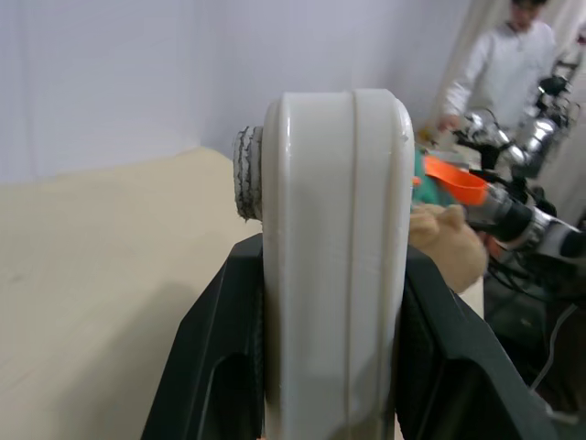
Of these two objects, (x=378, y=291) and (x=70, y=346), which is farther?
(x=70, y=346)

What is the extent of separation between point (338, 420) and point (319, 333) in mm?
18

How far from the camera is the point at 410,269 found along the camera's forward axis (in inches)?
2.84

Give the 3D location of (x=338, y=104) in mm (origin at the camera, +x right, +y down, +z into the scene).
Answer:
(9, -22, 69)

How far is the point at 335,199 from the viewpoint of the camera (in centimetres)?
6.6

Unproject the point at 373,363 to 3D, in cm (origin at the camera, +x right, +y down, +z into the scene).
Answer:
(1.5, 2.7, 6.7)

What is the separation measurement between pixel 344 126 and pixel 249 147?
0.02m

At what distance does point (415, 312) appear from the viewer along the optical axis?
0.207 feet

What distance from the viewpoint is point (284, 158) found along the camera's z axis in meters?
0.07

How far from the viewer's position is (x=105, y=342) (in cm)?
31.1

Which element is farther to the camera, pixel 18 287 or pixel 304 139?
pixel 18 287

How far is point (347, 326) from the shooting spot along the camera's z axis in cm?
6.6

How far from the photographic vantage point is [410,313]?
6.5 cm

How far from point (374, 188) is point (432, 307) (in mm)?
23

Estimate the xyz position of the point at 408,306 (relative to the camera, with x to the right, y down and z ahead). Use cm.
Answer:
(2.1, 1.6, 6.6)

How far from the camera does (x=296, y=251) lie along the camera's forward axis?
66 millimetres

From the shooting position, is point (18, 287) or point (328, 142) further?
point (18, 287)

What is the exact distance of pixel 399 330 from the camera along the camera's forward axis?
0.224 ft

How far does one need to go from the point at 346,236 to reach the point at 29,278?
406 millimetres

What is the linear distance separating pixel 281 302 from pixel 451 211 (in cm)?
22.8

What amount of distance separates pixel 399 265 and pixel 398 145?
2.2 centimetres
